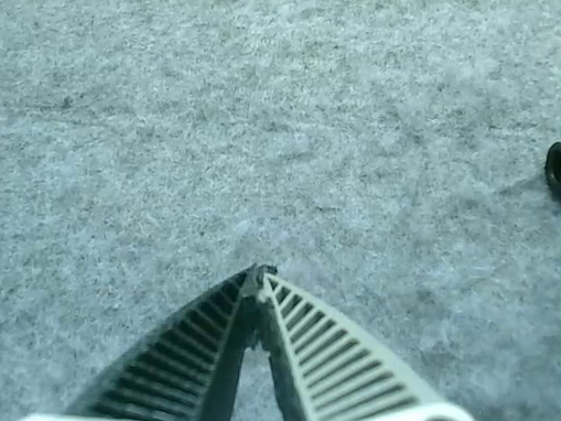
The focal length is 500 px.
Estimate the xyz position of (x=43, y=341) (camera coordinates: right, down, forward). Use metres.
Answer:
(-0.085, 0.047, 0.181)

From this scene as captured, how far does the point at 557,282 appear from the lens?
168 millimetres

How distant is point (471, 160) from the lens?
0.190 metres

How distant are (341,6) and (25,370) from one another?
0.198m

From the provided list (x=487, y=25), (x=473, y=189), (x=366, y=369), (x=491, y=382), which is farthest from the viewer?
(x=487, y=25)

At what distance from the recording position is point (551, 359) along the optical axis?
0.159 meters

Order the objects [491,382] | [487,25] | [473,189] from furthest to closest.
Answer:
[487,25] → [473,189] → [491,382]

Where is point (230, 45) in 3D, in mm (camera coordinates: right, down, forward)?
(-23, -76, 228)

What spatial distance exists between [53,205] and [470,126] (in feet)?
0.561

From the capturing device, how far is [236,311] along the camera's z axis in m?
0.114

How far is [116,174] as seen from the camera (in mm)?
207

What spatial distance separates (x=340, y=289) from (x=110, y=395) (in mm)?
104

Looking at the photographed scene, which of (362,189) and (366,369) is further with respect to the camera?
(362,189)

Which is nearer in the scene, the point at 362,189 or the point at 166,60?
the point at 362,189

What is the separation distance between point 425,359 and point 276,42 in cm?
14.8

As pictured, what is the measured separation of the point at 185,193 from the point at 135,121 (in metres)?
0.044

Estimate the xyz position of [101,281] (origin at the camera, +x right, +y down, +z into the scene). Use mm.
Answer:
(-67, 27, 188)

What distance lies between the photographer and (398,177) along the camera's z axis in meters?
0.191

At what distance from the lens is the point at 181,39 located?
9.18 inches

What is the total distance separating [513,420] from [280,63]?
0.162m

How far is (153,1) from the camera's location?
0.246 meters

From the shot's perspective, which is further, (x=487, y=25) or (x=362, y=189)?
(x=487, y=25)

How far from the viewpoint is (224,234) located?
190mm
